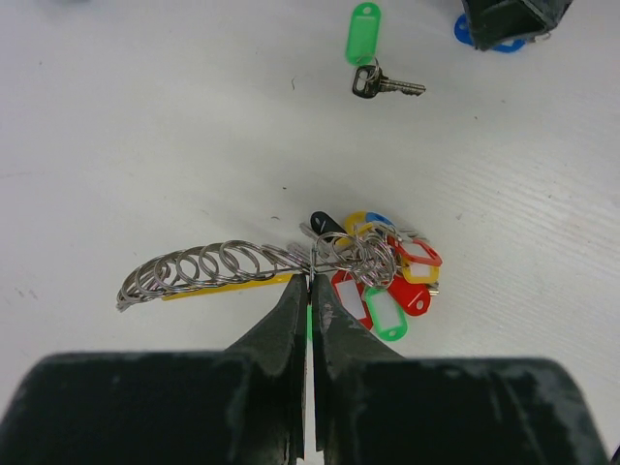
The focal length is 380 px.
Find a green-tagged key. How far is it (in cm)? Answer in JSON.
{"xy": [366, 14], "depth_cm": 27.8}
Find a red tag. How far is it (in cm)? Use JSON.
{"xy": [412, 297], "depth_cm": 23.6}
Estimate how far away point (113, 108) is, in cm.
32.5
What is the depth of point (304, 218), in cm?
28.5
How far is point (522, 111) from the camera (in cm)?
25.4
